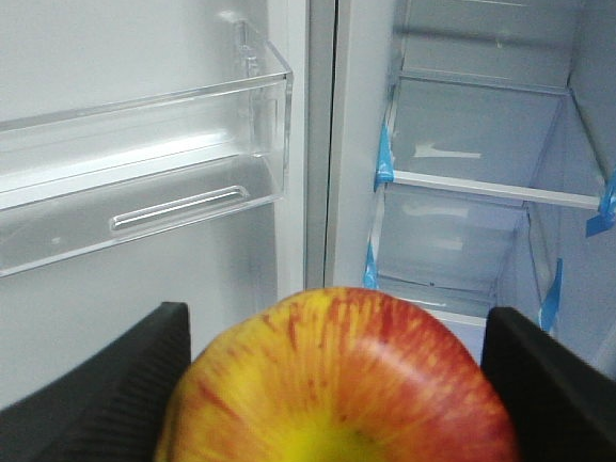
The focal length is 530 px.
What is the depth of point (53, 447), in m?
0.06
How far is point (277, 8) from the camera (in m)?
0.32
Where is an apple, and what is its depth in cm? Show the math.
Pixel: (340, 385)
Opposite edges: (178, 385), (490, 385)
Apparent size = 490 - 178 = 312 px
Real size ≈ 5.7 cm
Depth = focal length × real size / apparent size = 530 × 5.7 / 312 = 9.7 cm
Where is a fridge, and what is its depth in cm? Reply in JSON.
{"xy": [228, 142], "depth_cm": 35.4}
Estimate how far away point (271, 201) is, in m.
0.32
